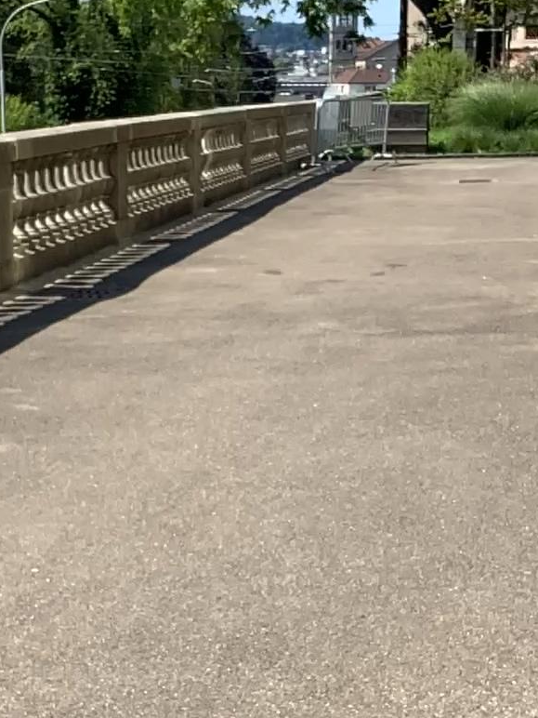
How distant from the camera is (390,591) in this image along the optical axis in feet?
14.0

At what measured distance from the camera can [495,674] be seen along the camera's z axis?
368cm

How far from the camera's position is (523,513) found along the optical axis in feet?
16.1

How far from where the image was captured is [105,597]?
424cm
